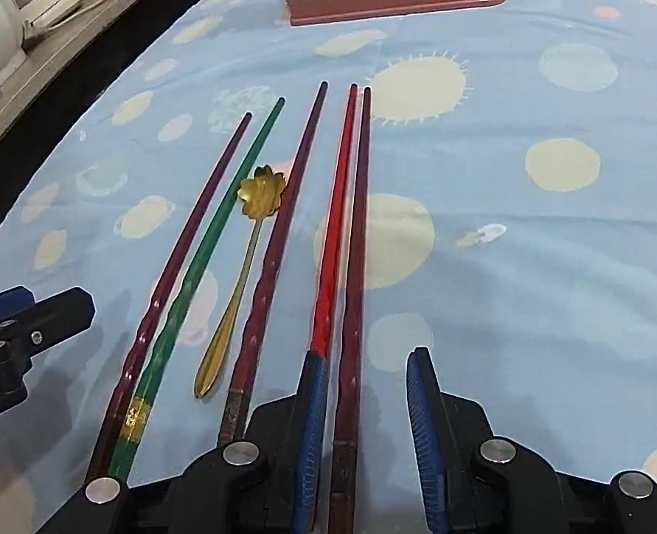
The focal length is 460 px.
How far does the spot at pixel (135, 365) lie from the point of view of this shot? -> 7.8 inches
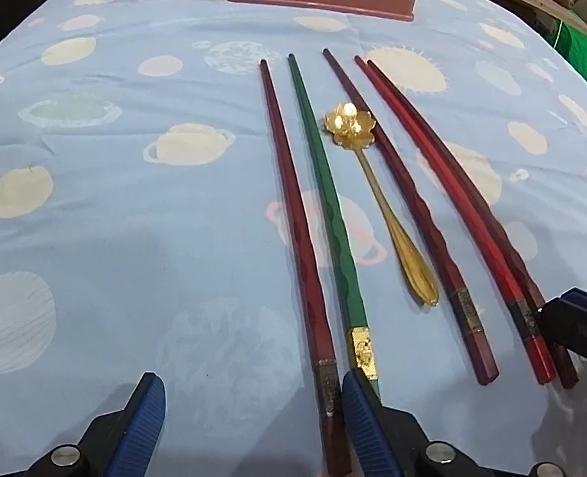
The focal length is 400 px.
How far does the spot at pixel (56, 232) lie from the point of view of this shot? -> 5.9 inches
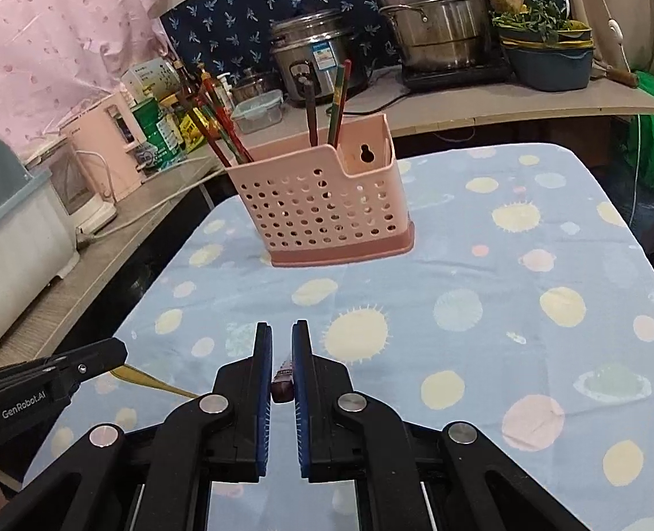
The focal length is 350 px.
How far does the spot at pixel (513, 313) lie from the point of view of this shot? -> 11.3 inches
